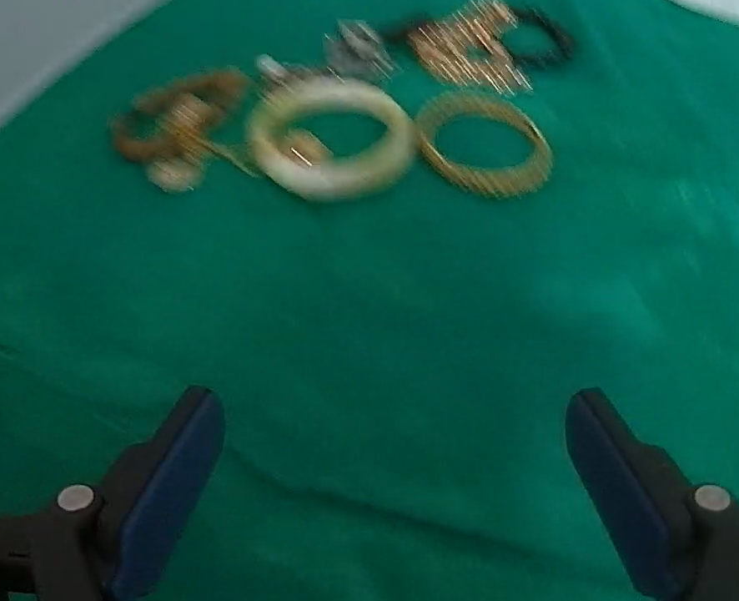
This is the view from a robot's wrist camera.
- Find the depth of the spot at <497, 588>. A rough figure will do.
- 15 centimeters
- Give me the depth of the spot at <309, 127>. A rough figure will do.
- 25 centimeters
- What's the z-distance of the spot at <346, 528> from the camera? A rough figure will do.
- 16 centimeters
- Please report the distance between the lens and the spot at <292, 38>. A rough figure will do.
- 30 centimeters
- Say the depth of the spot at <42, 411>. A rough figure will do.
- 17 centimeters
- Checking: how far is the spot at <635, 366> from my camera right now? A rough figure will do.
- 19 centimeters
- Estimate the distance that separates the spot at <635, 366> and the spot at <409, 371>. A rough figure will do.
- 9 centimeters
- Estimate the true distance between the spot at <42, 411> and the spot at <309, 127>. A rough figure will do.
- 19 centimeters
